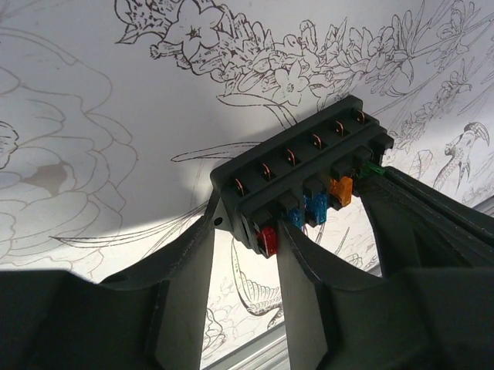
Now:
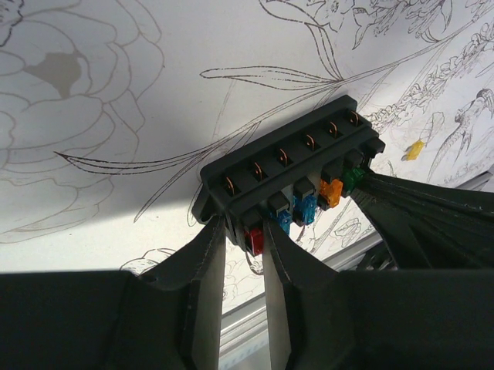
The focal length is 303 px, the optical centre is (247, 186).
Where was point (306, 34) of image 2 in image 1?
[267, 113]
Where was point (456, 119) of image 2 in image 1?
[447, 153]
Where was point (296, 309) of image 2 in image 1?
on the gripper
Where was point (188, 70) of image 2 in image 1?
[160, 159]
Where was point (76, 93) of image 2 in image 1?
[64, 191]
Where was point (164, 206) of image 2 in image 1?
hidden
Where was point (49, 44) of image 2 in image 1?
[40, 160]
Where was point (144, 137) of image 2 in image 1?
[127, 214]
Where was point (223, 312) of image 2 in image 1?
[226, 353]
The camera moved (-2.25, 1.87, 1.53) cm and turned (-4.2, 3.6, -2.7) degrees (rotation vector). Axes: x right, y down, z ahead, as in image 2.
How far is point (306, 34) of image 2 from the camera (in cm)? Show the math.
In image 1: (267, 113)
Lens distortion: small
Without the rotation = (267, 113) rotated by (4.2, -3.6, 2.7) degrees = (252, 90)
Parallax in y = 90 - 34 = 56 px
Pixels from centre = 90 - 186 = -96 px
Depth = (focal length * move down - pixels from centre * move ahead) / parallax = (303 * 1.87 - (-96) * 1.53) / 56 = (566.61 - (-146.88)) / 56 = 713.49 / 56 = 12.7 cm
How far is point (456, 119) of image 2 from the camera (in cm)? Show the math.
In image 1: (447, 153)
Lens distortion: small
Without the rotation = (447, 153) rotated by (4.2, -3.6, 2.7) degrees = (424, 141)
Parallax in x = 424 - 456 = -32 px
Pixels from centre = 424 - 247 = 177 px
Depth = (focal length * move right - pixels from centre * move ahead) / parallax = (303 * (-2.25) - 177 * 1.53) / (-32) = (-681.75 - 270.81) / (-32) = -952.56 / (-32) = 29.8 cm
